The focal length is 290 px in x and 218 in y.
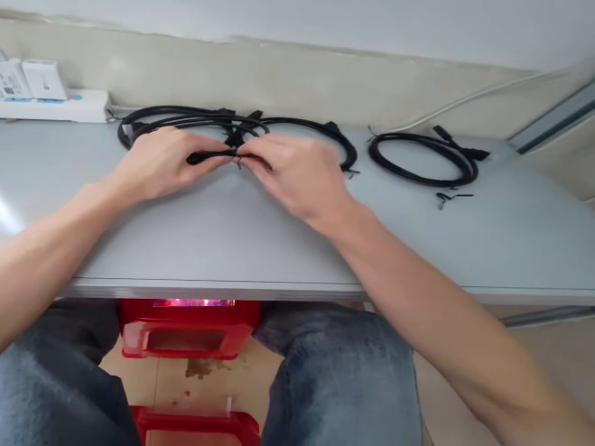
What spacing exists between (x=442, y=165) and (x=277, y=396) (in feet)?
1.688

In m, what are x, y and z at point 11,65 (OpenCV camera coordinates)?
(-0.347, -0.267, 0.286)

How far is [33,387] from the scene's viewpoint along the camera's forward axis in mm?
204

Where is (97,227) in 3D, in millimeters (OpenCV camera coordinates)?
(-173, 3, 215)

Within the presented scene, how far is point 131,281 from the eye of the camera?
23.7 cm

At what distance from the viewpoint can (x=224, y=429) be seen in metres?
0.615

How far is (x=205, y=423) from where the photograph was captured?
0.598 meters

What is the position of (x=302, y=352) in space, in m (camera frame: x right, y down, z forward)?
(0.007, 0.228, 0.389)

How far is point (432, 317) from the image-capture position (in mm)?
284

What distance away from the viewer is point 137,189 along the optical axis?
24.1 centimetres

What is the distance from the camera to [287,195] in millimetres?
291

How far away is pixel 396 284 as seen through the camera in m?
0.292

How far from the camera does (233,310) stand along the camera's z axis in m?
0.542

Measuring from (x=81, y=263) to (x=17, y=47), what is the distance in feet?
1.419
